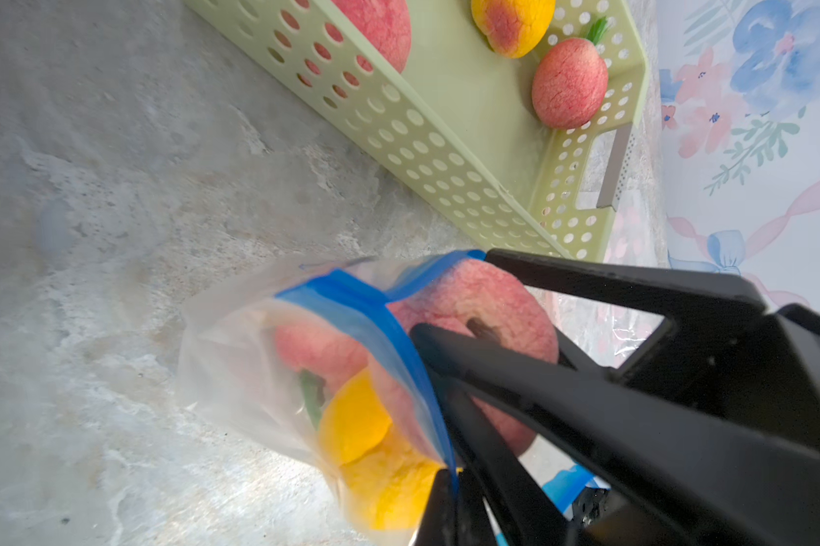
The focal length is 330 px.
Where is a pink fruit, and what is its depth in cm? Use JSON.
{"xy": [569, 83], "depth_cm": 28.2}
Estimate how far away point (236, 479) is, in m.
0.180
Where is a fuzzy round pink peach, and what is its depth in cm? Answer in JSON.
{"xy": [478, 303], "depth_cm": 10.0}
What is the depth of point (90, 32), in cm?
13.8
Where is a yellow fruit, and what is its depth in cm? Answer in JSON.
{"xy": [514, 19], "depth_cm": 24.8}
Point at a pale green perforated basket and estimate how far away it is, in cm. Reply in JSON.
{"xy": [451, 144], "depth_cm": 16.6}
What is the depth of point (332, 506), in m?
0.214
